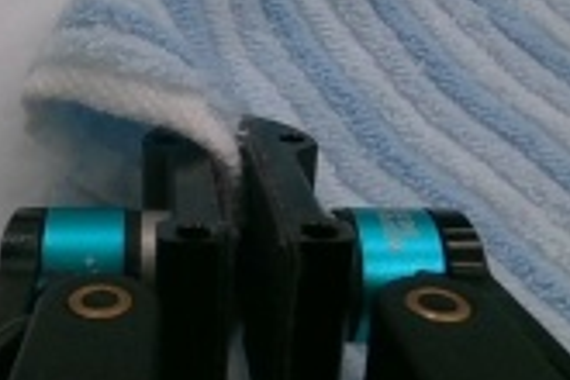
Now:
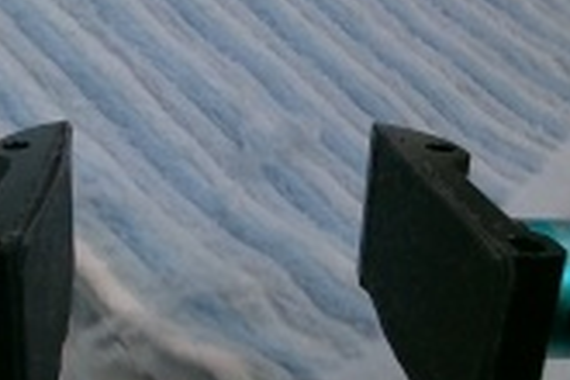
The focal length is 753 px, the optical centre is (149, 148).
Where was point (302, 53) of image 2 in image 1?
out of view
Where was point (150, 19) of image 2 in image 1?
[517, 195]
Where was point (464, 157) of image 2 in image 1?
on the gripper
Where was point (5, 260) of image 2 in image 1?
on the gripper
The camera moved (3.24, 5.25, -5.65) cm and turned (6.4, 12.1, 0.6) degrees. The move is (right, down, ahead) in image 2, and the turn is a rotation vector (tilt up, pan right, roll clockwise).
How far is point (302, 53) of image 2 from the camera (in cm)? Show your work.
In image 1: out of view, so can't triangulate
Depth by eye: about 19.0 cm
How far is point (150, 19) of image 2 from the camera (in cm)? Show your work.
In image 1: (517, 195)
Lens distortion: small
Corrected for the turn = (517, 195) rotated by (-6.4, -12.1, -0.6) degrees = (340, 271)
Disparity in y = 271 - 19 = 252 px
Pixels from centre = 271 - 148 = 123 px
Depth = (focal length * move down - pixels from centre * move ahead) / disparity = (753 * 5.25 - 123 * (-5.65)) / 252 = (3953.25 - (-694.95)) / 252 = 4648.2 / 252 = 18.4 cm
